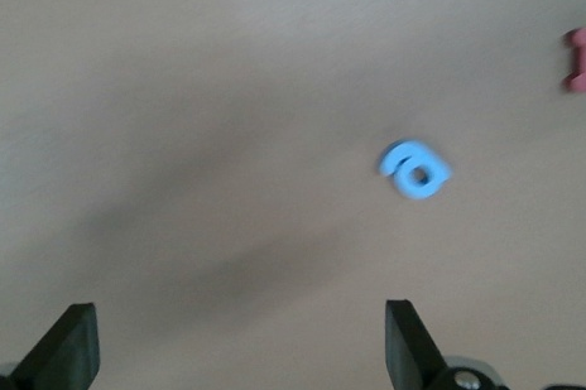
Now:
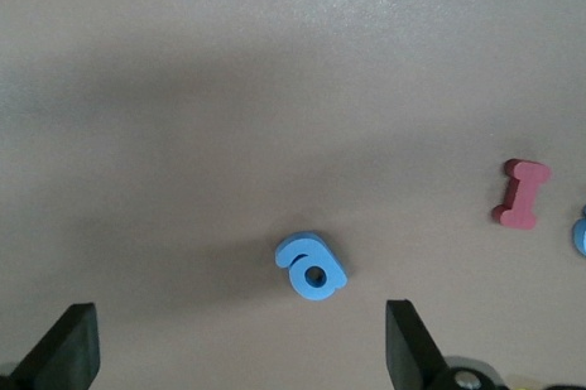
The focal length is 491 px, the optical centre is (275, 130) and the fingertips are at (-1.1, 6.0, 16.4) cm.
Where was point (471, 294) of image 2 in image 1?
[563, 163]
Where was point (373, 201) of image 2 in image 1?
[457, 96]
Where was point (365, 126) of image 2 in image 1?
[434, 31]
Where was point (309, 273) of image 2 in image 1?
[414, 175]
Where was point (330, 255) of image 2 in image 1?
[430, 153]
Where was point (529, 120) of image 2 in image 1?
out of view
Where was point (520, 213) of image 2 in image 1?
out of view
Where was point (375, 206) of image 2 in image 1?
[460, 100]
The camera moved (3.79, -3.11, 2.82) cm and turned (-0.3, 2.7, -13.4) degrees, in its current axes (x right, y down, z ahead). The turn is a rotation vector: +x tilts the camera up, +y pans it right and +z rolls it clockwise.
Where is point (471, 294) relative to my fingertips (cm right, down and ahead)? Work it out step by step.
Same point in image 1: (563, 163)
Lens distortion: small
Corrected for the turn = (563, 163) rotated by (0.3, -2.7, 13.4) degrees = (518, 221)
Parallax in y = 221 − 294 = -73 px
Pixels from centre = 221 − 130 = 91 px
Depth = (focal length × move down − pixels from centre × move ahead) / parallax = (491 × (-3.11) − 91 × 2.82) / (-73) = (-1527.01 − 256.62) / (-73) = -1783.63 / (-73) = 24.4 cm
Right of the camera ≈ 9.9 cm
Down from the camera ≈ 8.3 cm
Offset = (right, down, depth) − fingertips = (9.9, 8.3, 24.4) − (-1.1, 6.0, 16.4) = (11.0, 2.3, 8.0) cm
Is that point where the fingertips would close? no
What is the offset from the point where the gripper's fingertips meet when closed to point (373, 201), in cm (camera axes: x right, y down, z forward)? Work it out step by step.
Same point in image 1: (457, 96)
Lens distortion: small
Corrected for the turn = (457, 96) rotated by (0.3, -2.7, 13.4) degrees = (434, 134)
Parallax in y = 134 − 201 = -67 px
Pixels from centre = 134 − 130 = 4 px
Depth = (focal length × move down − pixels from centre × move ahead) / parallax = (491 × (-3.11) − 4 × 2.82) / (-67) = (-1527.01 − 11.28) / (-67) = -1538.29 / (-67) = 23.0 cm
Right of the camera = (x − centre x) × depth / focal length = (373 − 275) × 23.0 / 491 = 4.6 cm
Down from the camera = (y − centre y) × depth / focal length = (201 − 130) × 23.0 / 491 = 3.3 cm
Offset = (right, down, depth) − fingertips = (4.6, 3.3, 23.0) − (-1.1, 6.0, 16.4) = (5.7, -2.7, 6.6) cm
Is that point where the fingertips would close? no
